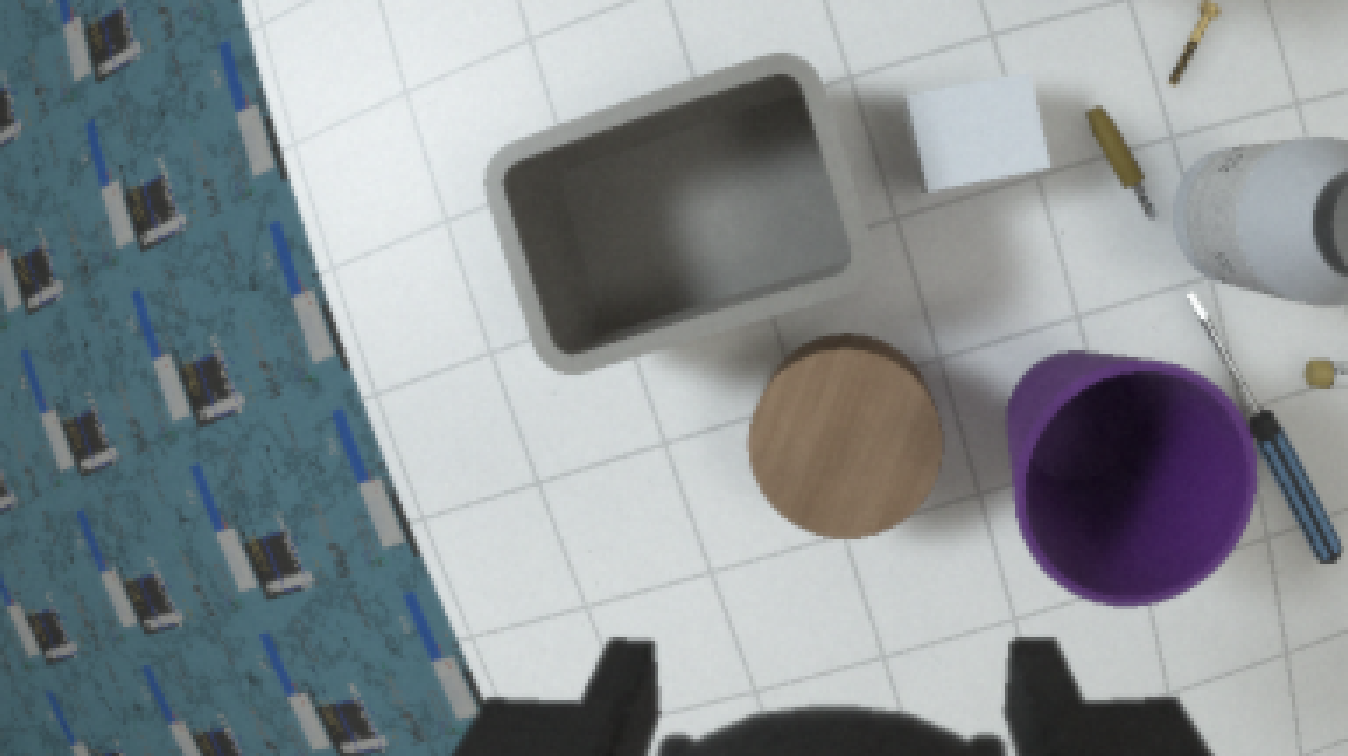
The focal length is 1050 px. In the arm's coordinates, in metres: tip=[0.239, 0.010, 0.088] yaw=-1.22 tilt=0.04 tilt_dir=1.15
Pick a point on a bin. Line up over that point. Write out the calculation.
Bin: pixel (677, 215)
Going straight down, the gripper lands at: (845, 457)
Error right in the image ≈ -0.057 m
Error up in the image ≈ 0.076 m
Image right, in the arm's axes = (cos(yaw), sin(yaw)) = (cos(-1.22), sin(-1.22)) = (0.344, -0.939)
Image up, in the arm's axes = (-sin(yaw), cos(yaw)) = (0.939, 0.344)
Move = error right × image right + error up × image up = -0.057 × (0.344, -0.939) + 0.076 × (0.939, 0.344) = (0.052, 0.080) m
New position = tip + move = (0.239, 0.010) + (0.052, 0.080) = (0.291, 0.090) m
Length of the move = √(0.052² + 0.080²) = 0.095 m
Already lined up (within 0.02 m)? 0.095 ≥ 0.02, so no
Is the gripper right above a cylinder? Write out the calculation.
Cylinder: pixel (845, 439)
Going straight down, the gripper lands at: (845, 457)
Error right in the image ≈ 0.000 m
Error up in the image ≈ 0.006 m
Image right, in the arm's axes = (cos(yaw), sin(yaw)) = (cos(-1.22), sin(-1.22)) = (0.344, -0.939)
Image up, in the arm's axes = (-sin(yaw), cos(yaw)) = (0.939, 0.344)
Move = error right × image right + error up × image up = 0.000 × (0.344, -0.939) + 0.006 × (0.939, 0.344) = (0.006, 0.002) m
New position = tip + move = (0.239, 0.010) + (0.006, 0.002) = (0.245, 0.012) m
Length of the move = √(0.006² + 0.002²) = 0.006 m
Lined up (within 0.02 m)? 0.006 < 0.02, so yes
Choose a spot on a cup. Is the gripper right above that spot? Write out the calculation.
Cup: pixel (1129, 474)
Going straight down, the gripper lands at: (845, 457)
Error right in the image ≈ 0.098 m
Error up in the image ≈ -0.011 m
Image right, in the arm's axes = (cos(yaw), sin(yaw)) = (cos(-1.22), sin(-1.22)) = (0.344, -0.939)
Image up, in the arm's axes = (-sin(yaw), cos(yaw)) = (0.939, 0.344)
Move = error right × image right + error up × image up = 0.098 × (0.344, -0.939) + (-0.011) × (0.939, 0.344) = (0.023, -0.096) m
New position = tip + move = (0.239, 0.010) + (0.023, -0.096) = (0.262, -0.086) m
Length of the move = √(0.023² + (-0.096)²) = 0.099 m
Lined up (within 0.02 m)? 0.099 ≥ 0.02, so no
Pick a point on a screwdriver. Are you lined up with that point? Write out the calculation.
Screwdriver: pixel (1279, 456)
Going straight down, the gripper lands at: (845, 457)
Error right in the image ≈ 0.157 m
Error up in the image ≈ -0.007 m
Image right, in the arm's axes = (cos(yaw), sin(yaw)) = (cos(-1.22), sin(-1.22)) = (0.344, -0.939)
Image up, in the arm's axes = (-sin(yaw), cos(yaw)) = (0.939, 0.344)
Move = error right × image right + error up × image up = 0.157 × (0.344, -0.939) + (-0.007) × (0.939, 0.344) = (0.047, -0.150) m
New position = tip + move = (0.239, 0.010) + (0.047, -0.150) = (0.286, -0.140) m
Length of the move = √(0.047² + (-0.150)²) = 0.157 m
Lined up (within 0.02 m)? 0.157 ≥ 0.02, so no
